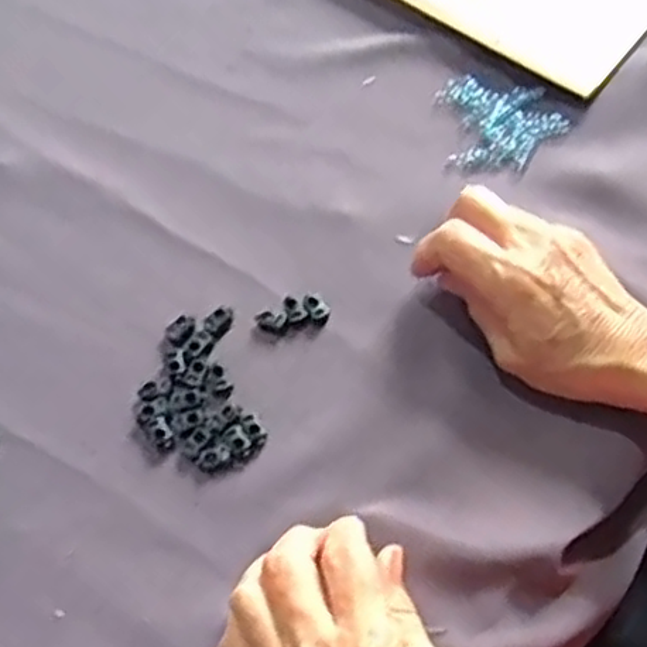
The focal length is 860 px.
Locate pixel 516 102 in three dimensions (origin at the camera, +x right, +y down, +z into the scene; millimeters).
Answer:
(112, -126, 486)

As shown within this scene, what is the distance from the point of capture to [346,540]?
1.126ft

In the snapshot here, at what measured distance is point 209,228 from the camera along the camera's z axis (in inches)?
18.67

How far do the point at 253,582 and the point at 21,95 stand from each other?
328 mm

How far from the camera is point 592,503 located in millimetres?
378

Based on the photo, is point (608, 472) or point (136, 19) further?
point (136, 19)

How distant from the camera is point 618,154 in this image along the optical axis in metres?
0.453

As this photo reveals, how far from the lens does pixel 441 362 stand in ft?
1.378

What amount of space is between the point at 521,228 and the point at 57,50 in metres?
0.309

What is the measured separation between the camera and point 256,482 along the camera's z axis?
40.5 cm

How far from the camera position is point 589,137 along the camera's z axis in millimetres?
463

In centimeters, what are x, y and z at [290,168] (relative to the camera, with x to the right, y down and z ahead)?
(-1.5, -8.5, 48.8)

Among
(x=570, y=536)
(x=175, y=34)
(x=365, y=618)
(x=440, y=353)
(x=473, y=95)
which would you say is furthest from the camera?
(x=175, y=34)

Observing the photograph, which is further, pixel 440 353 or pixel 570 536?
pixel 440 353

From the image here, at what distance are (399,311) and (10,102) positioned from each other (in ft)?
0.849

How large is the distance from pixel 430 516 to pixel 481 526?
23 millimetres

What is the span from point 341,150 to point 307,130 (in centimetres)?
2.5

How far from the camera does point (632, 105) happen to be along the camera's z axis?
0.472 m

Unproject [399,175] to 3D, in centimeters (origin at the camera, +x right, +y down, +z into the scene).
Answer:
(4.3, -8.0, 47.5)

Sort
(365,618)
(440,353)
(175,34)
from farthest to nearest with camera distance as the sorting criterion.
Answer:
(175,34) > (440,353) > (365,618)

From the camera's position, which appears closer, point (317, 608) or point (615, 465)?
point (317, 608)

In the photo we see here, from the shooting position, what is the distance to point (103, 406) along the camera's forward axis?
1.419 feet

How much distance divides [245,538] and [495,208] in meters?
0.191
